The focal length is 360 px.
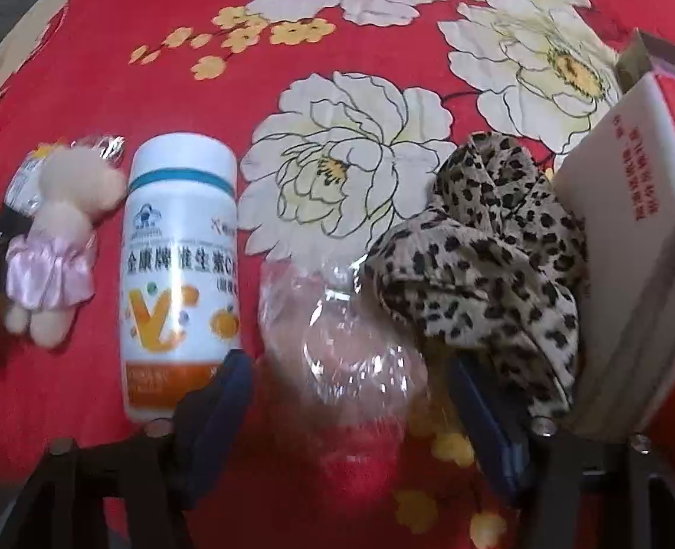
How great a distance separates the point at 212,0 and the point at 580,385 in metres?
0.336

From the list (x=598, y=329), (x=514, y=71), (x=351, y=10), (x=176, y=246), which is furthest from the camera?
(x=351, y=10)

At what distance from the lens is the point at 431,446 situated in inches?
4.93

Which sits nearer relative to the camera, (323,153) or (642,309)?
(642,309)

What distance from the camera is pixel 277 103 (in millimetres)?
174

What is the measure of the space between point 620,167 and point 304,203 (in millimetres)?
123

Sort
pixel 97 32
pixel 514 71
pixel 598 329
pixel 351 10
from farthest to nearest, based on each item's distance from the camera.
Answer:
pixel 97 32 > pixel 351 10 > pixel 514 71 > pixel 598 329

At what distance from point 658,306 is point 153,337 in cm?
15.0

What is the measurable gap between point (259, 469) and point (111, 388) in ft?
0.266

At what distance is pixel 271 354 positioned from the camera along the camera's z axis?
0.116 metres

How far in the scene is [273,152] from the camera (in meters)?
0.165

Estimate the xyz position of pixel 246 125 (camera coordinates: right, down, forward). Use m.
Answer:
(-0.047, -0.076, 0.172)

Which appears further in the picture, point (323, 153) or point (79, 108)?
point (79, 108)

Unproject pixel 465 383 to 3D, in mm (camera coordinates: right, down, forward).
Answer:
(36, 31, 95)

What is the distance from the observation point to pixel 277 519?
0.389 feet

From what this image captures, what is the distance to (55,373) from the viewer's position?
0.147m

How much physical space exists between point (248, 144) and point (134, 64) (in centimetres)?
13.8

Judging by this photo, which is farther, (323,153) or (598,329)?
(323,153)

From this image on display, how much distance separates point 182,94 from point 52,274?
12.7cm

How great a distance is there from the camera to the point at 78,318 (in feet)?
0.499

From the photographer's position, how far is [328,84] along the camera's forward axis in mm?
172

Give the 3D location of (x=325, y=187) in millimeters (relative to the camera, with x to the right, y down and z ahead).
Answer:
(-5, -37, 153)

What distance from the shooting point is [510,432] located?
73 millimetres
